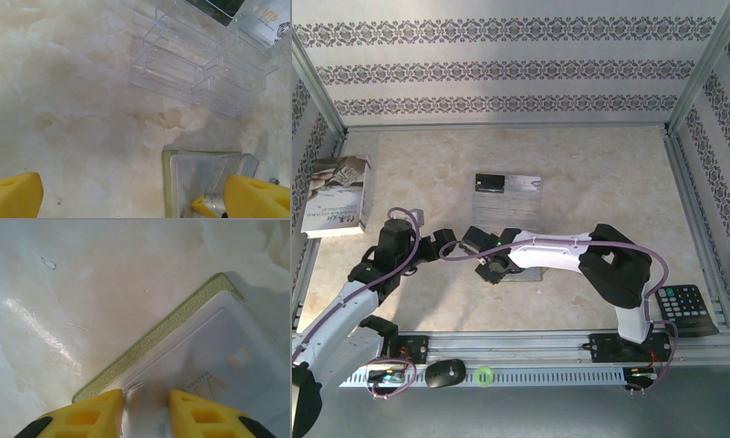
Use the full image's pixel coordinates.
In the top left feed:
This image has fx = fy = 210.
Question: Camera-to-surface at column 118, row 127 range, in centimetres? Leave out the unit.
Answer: 21.9

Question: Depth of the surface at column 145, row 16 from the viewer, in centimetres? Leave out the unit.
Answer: 28.2

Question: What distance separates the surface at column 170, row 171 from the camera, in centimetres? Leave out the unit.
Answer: 24.1

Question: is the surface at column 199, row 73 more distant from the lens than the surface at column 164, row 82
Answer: Yes.

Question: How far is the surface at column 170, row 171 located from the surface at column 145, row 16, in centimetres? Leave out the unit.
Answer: 19.9

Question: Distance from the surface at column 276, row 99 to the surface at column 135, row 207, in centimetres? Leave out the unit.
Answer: 39.0

